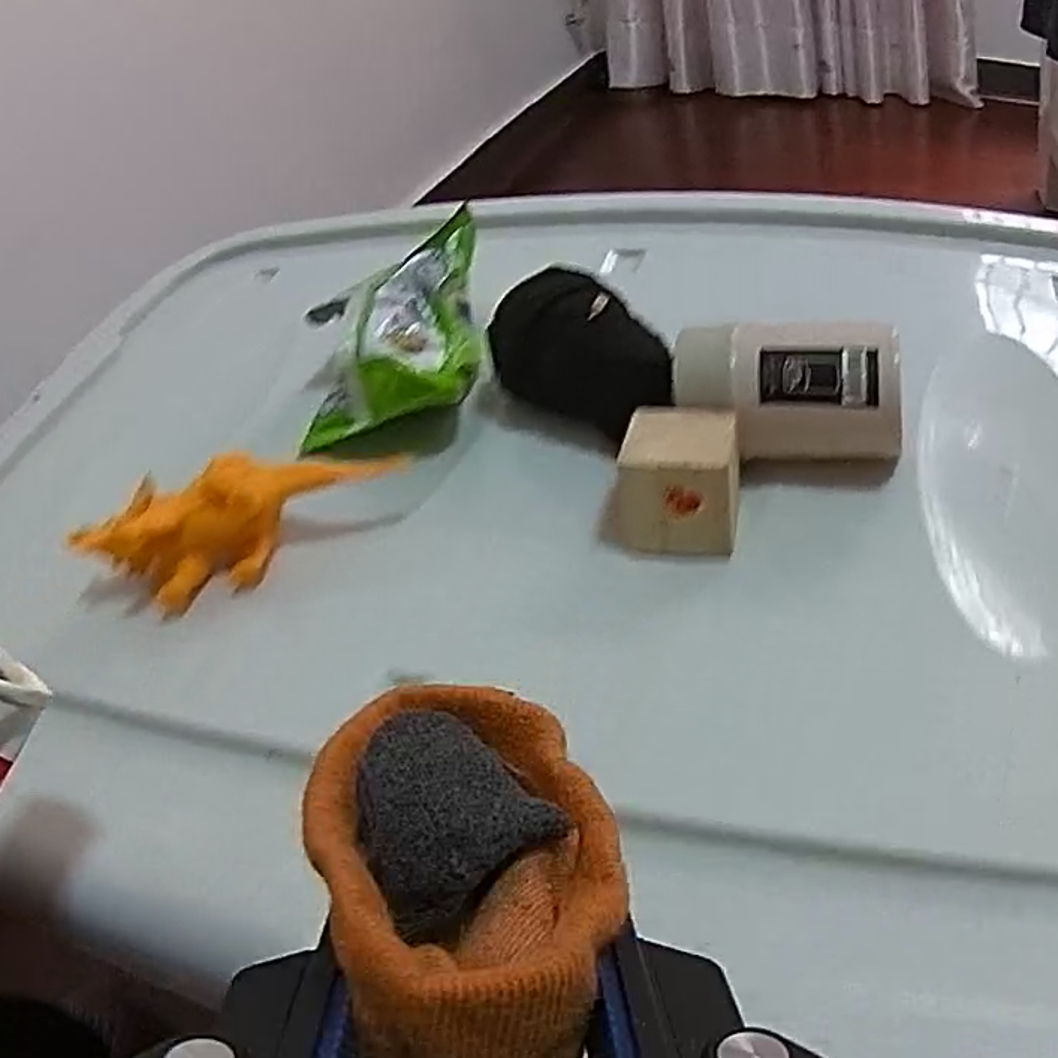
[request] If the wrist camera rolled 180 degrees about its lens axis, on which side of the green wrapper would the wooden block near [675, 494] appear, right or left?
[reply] left
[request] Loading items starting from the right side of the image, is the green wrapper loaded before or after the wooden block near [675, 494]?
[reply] after
